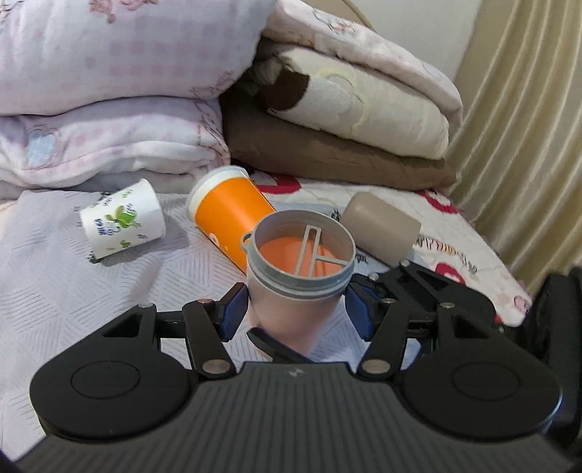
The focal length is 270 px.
- If I'm looking through this camera, how far away is the translucent pink shaker cup at column 291, row 309?
- That's 13.4 centimetres.
- If I'm looking through this camera, how far away is the beige cup at column 382, row 227?
- That's 36.0 centimetres.
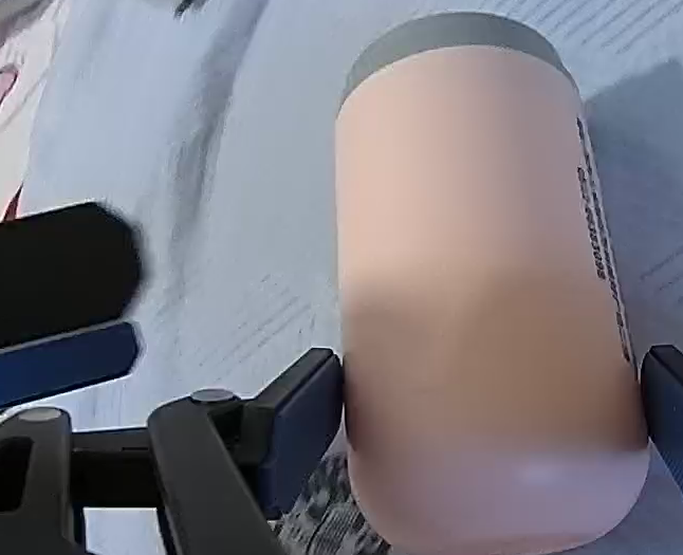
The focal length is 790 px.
- If I'm looking through this camera, how far away is the surface at column 107, row 280?
- That's 11.9 centimetres.
- If I'm looking through this camera, how far away is the surface at column 486, row 365?
- That's 12.4 centimetres.
